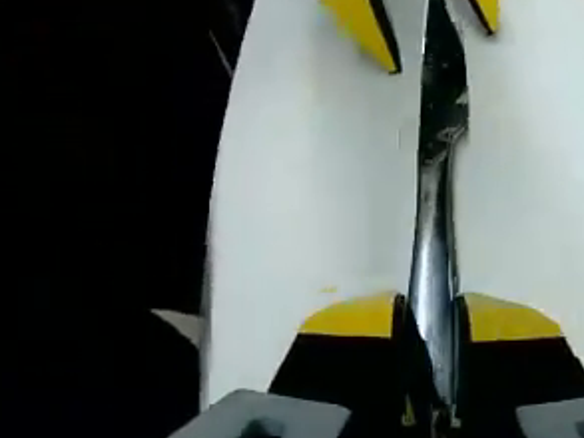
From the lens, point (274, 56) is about 0.243 metres away.
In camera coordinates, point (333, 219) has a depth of 0.168 metres.
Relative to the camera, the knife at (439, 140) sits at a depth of 0.147 metres.
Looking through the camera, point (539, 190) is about 0.127 metres away.
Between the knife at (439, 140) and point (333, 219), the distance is 0.052 metres.
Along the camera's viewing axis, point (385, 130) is 0.174 metres out.
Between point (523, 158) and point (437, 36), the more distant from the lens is point (437, 36).
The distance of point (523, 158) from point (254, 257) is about 0.116 metres.
